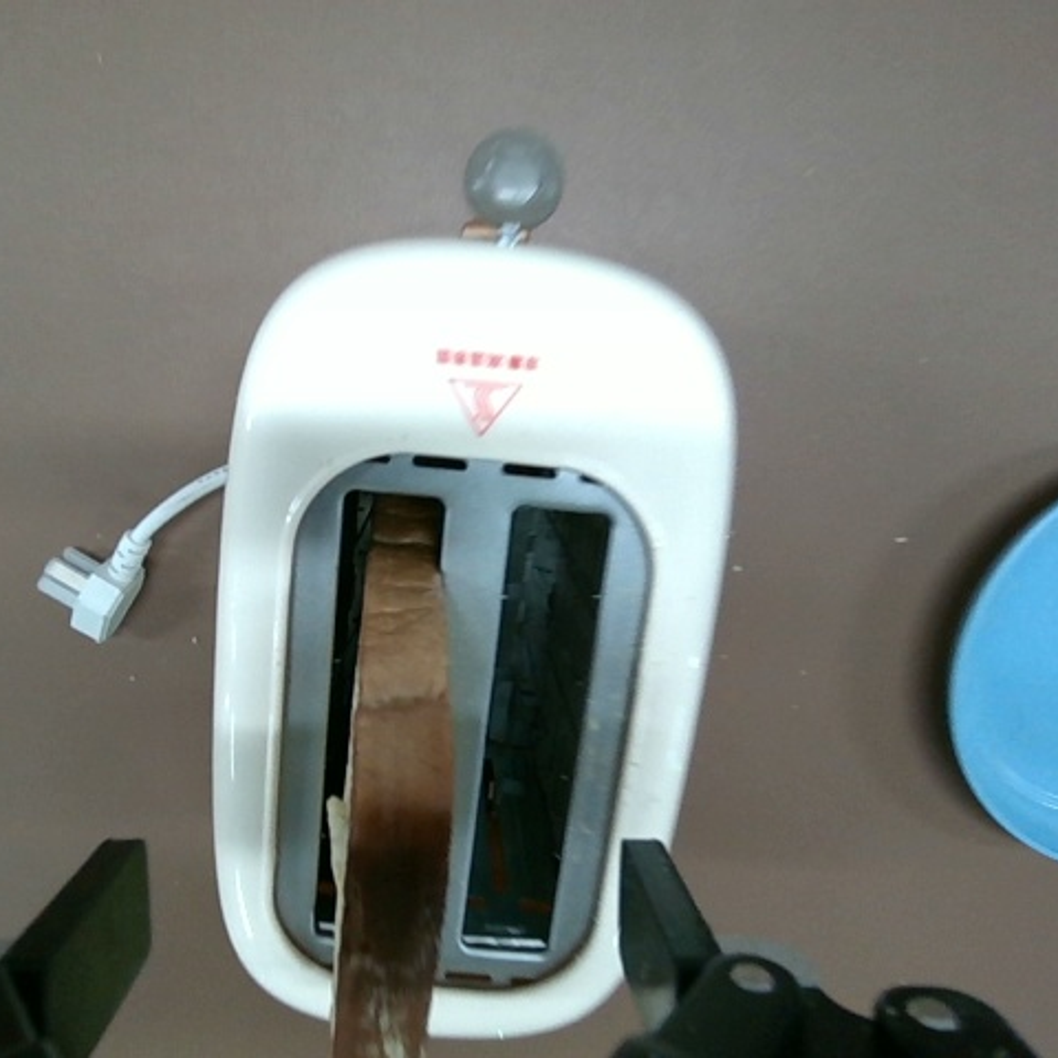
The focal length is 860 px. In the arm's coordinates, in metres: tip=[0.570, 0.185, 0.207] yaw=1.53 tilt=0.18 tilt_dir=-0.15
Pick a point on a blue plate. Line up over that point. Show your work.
Blue plate: pixel (1045, 651)
Going straight down, the gripper lands at: (385, 861)
Error right in the image ≈ 0.278 m
Error up in the image ≈ -0.051 m (measured parallel to the ground, though from here the point appears above the landing spot)
Image right, in the arm's axes = (cos(yaw), sin(yaw)) = (cos(1.53), sin(1.53)) = (0.041, 0.999)
Image up, in the arm's axes = (-sin(yaw), cos(yaw)) = (-0.999, 0.041)
Move = error right × image right + error up × image up = 0.278 × (0.041, 0.999) + (-0.051) × (-0.999, 0.041) = (0.062, 0.276) m
New position = tip + move = (0.570, 0.185) + (0.062, 0.276) = (0.632, 0.461) m
Length of the move = √(0.062² + 0.276²) = 0.283 m
Lined up already (within 0.02 m)? 0.283 ≥ 0.02, so no
